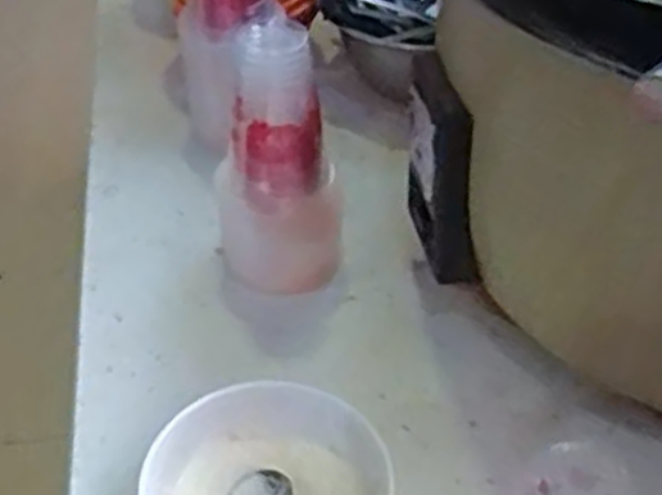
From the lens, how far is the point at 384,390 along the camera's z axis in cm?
65.7

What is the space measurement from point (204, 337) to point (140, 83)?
0.348 m

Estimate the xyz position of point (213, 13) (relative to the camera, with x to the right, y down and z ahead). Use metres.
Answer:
(-0.096, -0.193, 0.772)

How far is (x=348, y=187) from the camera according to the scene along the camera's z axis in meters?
0.812

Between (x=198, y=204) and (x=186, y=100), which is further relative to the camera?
(x=186, y=100)

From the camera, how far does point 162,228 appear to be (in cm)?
77.6

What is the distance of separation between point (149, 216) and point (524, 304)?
12.65 inches

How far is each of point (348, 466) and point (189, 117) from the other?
16.81 inches

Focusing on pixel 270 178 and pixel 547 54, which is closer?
pixel 547 54

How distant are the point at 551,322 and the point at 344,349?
14.6 centimetres

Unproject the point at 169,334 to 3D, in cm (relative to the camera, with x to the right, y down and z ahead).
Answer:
(-11.9, 6.4, 70.0)

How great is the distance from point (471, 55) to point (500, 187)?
9.5 cm

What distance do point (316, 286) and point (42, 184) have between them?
146.1 cm

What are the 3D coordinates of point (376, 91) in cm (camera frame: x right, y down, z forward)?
(4.4, -15.0, 91.2)

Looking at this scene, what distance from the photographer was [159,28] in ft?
3.433

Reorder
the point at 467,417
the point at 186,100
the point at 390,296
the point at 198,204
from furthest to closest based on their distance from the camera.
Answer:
the point at 186,100, the point at 198,204, the point at 390,296, the point at 467,417

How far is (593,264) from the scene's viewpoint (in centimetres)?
58.5

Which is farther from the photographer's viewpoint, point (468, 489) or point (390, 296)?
point (390, 296)

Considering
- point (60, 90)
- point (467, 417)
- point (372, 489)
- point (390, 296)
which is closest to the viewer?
point (372, 489)

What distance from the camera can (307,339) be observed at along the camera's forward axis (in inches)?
27.21

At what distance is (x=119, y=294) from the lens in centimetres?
72.6

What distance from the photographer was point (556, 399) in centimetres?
65.1

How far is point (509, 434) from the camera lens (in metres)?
0.620
